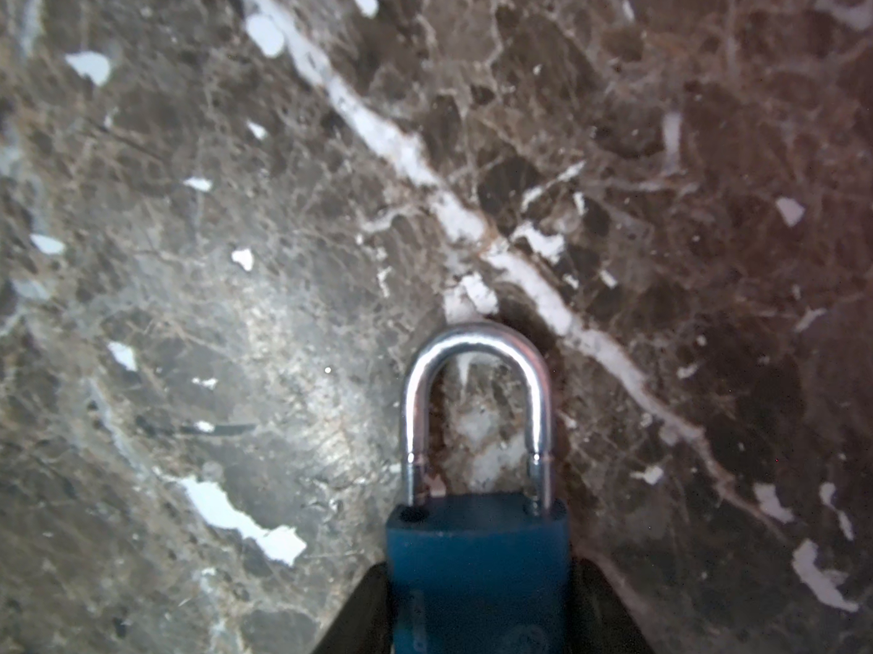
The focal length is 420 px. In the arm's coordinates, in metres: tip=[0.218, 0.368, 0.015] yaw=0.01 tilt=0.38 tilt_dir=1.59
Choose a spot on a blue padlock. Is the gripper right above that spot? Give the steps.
Blue padlock: at (481, 597)
Where the gripper would land: (473, 584)
Gap right in the picture ~ 0.001 m
Gap up in the picture ~ 0.006 m (measured parallel to the ground, though from here the point appears below the landing spot)
Picture right, in the arm's axes = (cos(yaw), sin(yaw)) = (cos(0.01), sin(0.01)) = (1.000, 0.010)
Picture up, in the arm's axes = (-sin(yaw), cos(yaw)) = (-0.010, 1.000)
Move = gap right * picture right + gap up * picture up = 0.001 * (1.000, 0.010) + 0.006 * (-0.010, 1.000) = (0.001, 0.006) m
Target = tip + move = (0.218, 0.368) + (0.001, 0.006) = (0.219, 0.374) m
Length of the move = sqrt(0.001**2 + 0.006**2) = 0.006 m
Lined up (within 0.02 m)? 0.006 < 0.02, so yes
